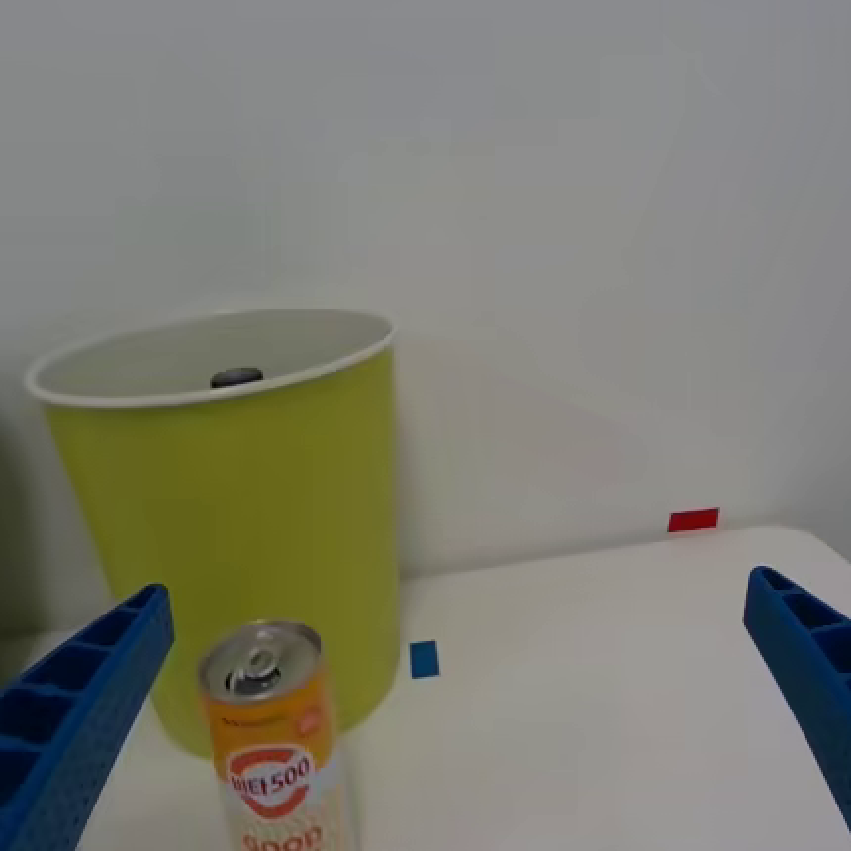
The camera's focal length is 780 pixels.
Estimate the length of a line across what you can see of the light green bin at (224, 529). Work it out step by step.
True size ≈ 16.6 cm
Edge pixels: (99, 558), (396, 498)
Apparent size = √((396 - 99)² + (558 - 498)²) = 303 px
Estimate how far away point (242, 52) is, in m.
0.477
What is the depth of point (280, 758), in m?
0.305
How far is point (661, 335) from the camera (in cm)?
59.2
